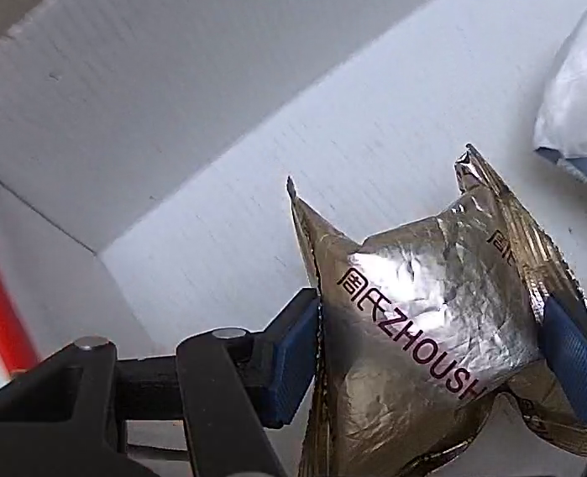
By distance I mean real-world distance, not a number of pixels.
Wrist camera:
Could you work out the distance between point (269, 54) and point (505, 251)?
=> Point (505, 251) lies at a distance from point (269, 54) of about 12.3 centimeters.
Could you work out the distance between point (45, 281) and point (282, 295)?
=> Point (282, 295) lies at a distance from point (45, 281) of about 8.8 centimeters.
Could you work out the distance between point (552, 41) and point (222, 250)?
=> Point (222, 250) lies at a distance from point (552, 41) of about 15.8 centimeters.
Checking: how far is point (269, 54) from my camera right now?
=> Looking through the camera, point (269, 54) is about 22.4 centimeters away.
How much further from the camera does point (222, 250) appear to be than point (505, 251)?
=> Measured from the camera, point (222, 250) sits behind point (505, 251) by 9.6 centimeters.
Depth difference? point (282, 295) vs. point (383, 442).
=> The depth of point (282, 295) minus the depth of point (383, 442) comes out to 9.4 centimeters.
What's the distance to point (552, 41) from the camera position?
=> The estimated depth of point (552, 41) from the camera is 23.4 centimeters.
